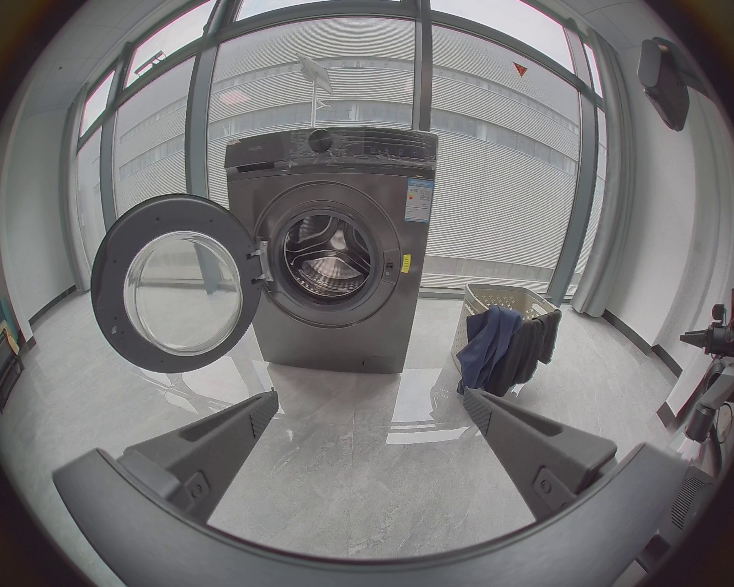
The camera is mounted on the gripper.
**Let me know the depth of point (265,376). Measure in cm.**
74 cm.

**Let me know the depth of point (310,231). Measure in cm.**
82 cm.

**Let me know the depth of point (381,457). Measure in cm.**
49 cm.

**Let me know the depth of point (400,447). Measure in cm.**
52 cm.

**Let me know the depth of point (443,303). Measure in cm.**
137 cm.

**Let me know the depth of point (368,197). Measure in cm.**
49 cm.

